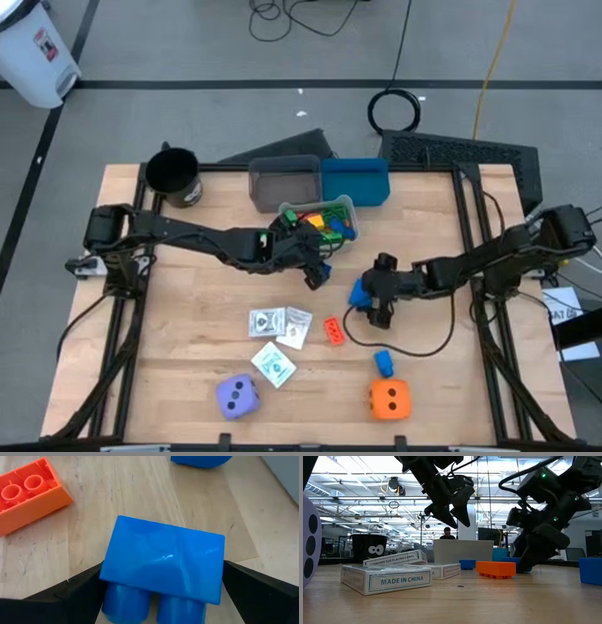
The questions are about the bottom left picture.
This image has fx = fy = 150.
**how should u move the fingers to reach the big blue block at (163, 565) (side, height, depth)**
Looks like 0.3 centimeters left, 1.4 centimeters up and 2.4 centimeters back.

